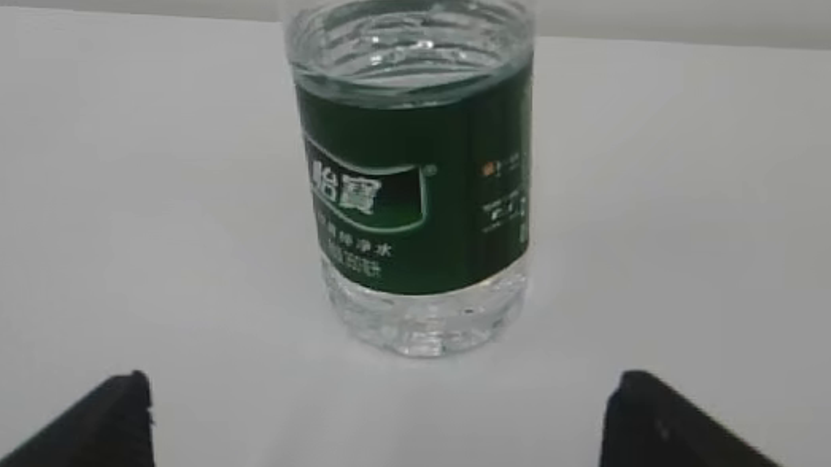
Input: Without moving the gripper, would the dark green label at (x=421, y=188) need to be moved left to get in line with it?
a: Yes
b: No
Output: a
Input: In the wrist camera image, which vertical direction is the dark green label at (x=421, y=188) from the bottle at (x=407, y=2)? Pick down or up.
a: up
b: down
Output: b
